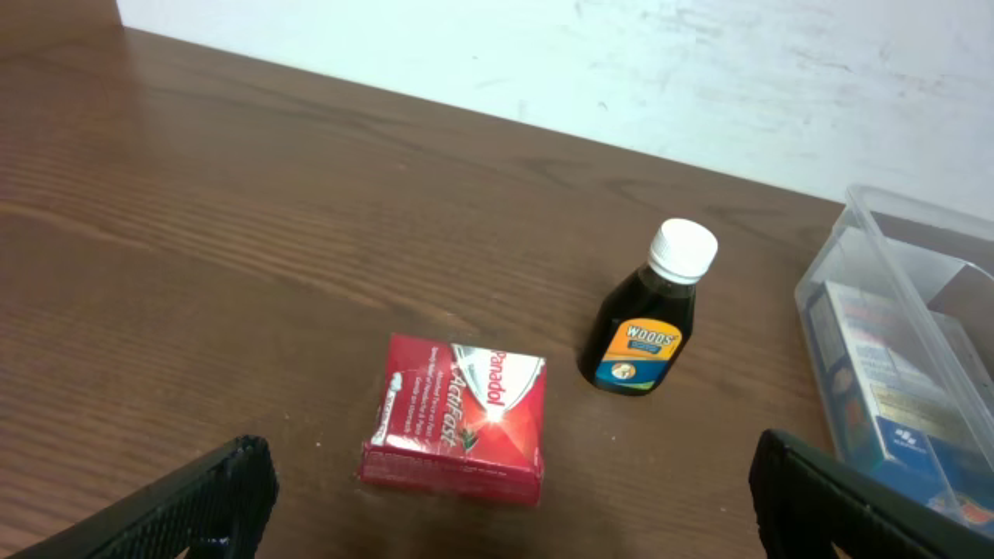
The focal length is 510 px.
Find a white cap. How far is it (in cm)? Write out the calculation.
Location: (685, 243)
Endpoints: (654, 238), (708, 265)
Apparent size = √((708 − 654)² + (265 − 238)²) = 60 px
Physical size ≈ 2.9 cm
Depth = focal length × physical size ÷ apparent size = 510 × 2.9 ÷ 60 = 24.6 cm
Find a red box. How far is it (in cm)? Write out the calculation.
Location: (457, 440)
Endpoints: (380, 408), (540, 433)
Apparent size = √((540 − 380)² + (433 − 408)²) = 162 px
Physical size ≈ 7.6 cm
Depth = focal length × physical size ÷ apparent size = 510 × 7.6 ÷ 162 = 23.9 cm
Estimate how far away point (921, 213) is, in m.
0.37
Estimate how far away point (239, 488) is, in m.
0.08
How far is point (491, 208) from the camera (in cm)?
44.5
